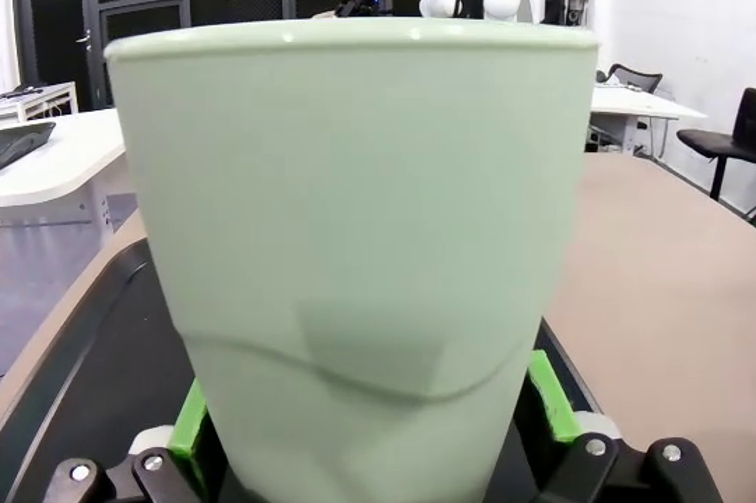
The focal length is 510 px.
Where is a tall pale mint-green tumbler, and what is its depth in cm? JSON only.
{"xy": [357, 182], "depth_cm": 6.0}
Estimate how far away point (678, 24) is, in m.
3.046
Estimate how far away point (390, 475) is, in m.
0.085
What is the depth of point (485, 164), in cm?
6.1
